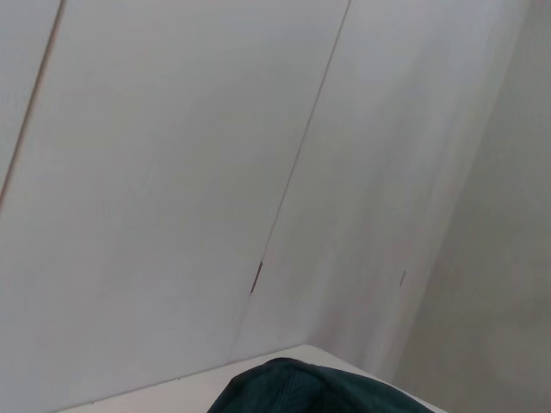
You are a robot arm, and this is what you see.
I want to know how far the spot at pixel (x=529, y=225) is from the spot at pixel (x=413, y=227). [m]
Close to 0.489 m.

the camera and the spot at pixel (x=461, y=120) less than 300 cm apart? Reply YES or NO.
YES

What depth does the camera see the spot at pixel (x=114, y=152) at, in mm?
Roughly 416 mm from the viewpoint.

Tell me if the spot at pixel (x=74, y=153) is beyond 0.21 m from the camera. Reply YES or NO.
YES

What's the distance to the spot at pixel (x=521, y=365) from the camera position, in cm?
It's 147.5 cm away.

